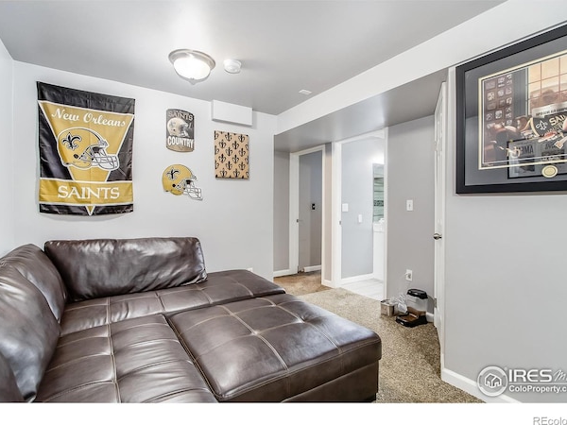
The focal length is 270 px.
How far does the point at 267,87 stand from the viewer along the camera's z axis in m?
2.64

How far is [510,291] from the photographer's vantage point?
148 cm

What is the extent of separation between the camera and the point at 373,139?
431cm

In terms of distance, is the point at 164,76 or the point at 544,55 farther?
the point at 164,76

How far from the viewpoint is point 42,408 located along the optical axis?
2.74ft

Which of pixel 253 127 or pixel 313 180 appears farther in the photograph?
pixel 313 180

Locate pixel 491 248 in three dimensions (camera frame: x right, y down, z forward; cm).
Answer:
(123, 21, 155)

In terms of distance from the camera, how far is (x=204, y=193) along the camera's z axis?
301 centimetres

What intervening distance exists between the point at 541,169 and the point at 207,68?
2234 mm

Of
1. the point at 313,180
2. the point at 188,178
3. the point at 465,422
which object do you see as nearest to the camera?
the point at 465,422

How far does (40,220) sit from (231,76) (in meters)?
2.01

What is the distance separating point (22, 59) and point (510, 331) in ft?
12.6

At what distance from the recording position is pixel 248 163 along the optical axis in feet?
10.8

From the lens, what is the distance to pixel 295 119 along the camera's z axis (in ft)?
10.5

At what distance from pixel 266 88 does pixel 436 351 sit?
110 inches

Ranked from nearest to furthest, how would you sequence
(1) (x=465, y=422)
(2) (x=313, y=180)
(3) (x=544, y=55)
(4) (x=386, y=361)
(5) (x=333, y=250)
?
(1) (x=465, y=422)
(3) (x=544, y=55)
(4) (x=386, y=361)
(5) (x=333, y=250)
(2) (x=313, y=180)

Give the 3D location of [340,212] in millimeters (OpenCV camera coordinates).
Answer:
(857, 7, 4008)

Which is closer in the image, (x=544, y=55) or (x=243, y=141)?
(x=544, y=55)

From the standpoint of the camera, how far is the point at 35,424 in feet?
2.56

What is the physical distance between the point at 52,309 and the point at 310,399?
1.45m

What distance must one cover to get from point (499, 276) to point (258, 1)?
6.79 ft

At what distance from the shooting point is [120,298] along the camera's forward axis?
1998 millimetres

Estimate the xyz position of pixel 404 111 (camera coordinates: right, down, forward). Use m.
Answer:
(1.19, -0.99, 2.62)
